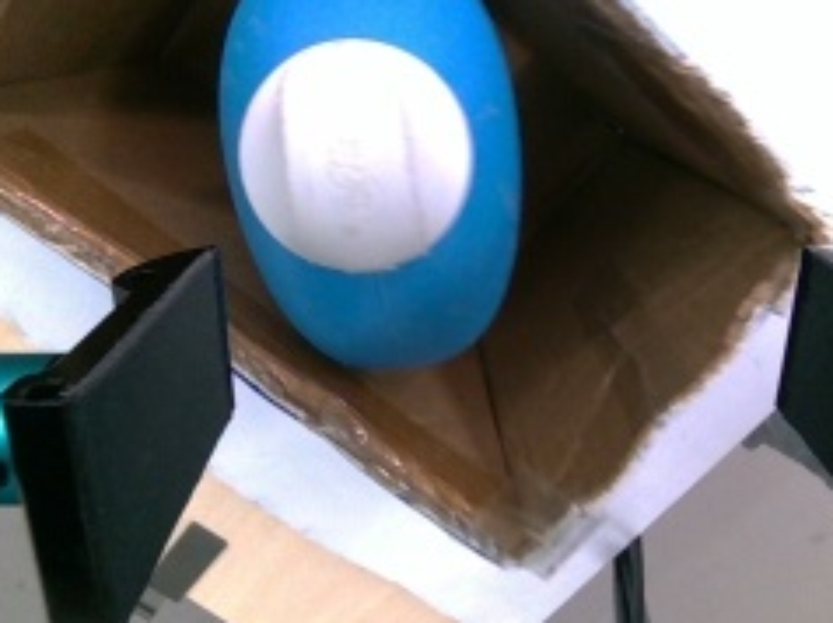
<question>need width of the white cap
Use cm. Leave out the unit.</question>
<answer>3.2</answer>
